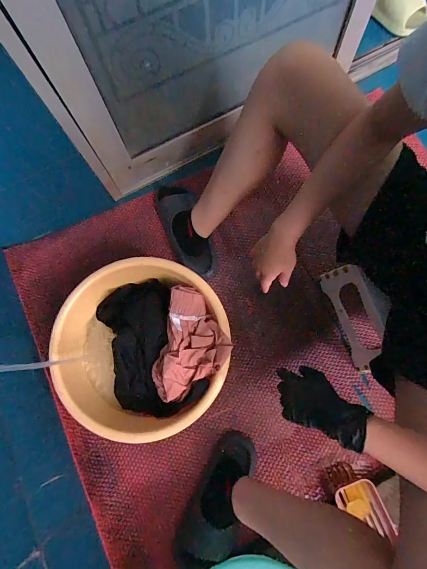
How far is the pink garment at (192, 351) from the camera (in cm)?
64.3
